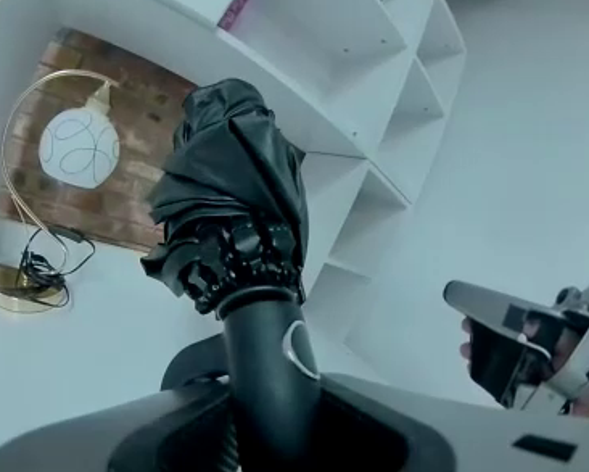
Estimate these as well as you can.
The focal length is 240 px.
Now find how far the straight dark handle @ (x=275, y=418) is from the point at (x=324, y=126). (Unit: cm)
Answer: 51.0
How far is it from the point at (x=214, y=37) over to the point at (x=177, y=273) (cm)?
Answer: 36.9
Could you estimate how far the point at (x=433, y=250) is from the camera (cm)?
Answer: 81.9
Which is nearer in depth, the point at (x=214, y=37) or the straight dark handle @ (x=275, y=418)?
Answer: straight dark handle @ (x=275, y=418)
